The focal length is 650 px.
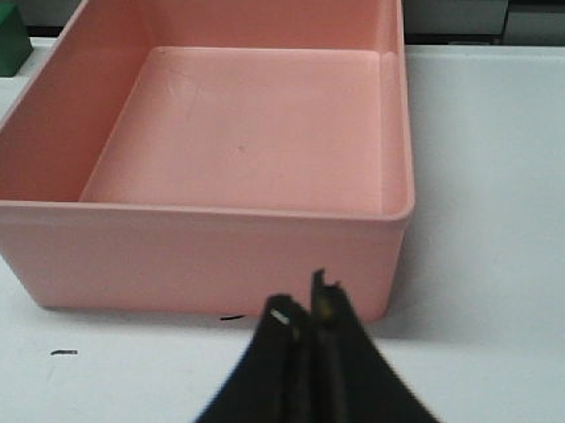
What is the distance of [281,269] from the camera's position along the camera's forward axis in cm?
36.4

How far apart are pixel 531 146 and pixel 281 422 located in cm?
48.1

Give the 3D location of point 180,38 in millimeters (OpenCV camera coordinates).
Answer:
(-97, -165, 615)

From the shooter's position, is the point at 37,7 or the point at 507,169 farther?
the point at 37,7

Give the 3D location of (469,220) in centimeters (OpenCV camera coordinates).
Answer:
(13.1, 0.6, 45.8)

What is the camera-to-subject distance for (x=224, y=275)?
374 mm

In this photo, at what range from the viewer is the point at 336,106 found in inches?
21.61

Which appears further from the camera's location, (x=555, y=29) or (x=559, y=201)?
(x=555, y=29)

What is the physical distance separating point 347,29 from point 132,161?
0.767 feet

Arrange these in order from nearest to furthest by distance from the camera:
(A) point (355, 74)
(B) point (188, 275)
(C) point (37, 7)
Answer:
(B) point (188, 275) → (A) point (355, 74) → (C) point (37, 7)

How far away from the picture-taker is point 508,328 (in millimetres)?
397

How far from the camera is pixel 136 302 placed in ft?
1.324

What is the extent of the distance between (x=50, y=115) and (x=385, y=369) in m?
0.397

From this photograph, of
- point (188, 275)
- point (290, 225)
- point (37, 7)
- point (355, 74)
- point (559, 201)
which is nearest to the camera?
point (290, 225)

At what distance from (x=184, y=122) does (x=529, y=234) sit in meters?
0.283

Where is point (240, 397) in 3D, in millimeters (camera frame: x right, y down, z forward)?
(-5, 23, 82)

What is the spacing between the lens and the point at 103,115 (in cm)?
52.2

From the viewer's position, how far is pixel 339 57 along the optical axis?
600mm

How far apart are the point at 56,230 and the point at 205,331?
0.109m

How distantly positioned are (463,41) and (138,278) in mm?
407

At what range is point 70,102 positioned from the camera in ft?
1.522

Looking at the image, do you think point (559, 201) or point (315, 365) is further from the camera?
point (559, 201)

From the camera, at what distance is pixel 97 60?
0.504 meters
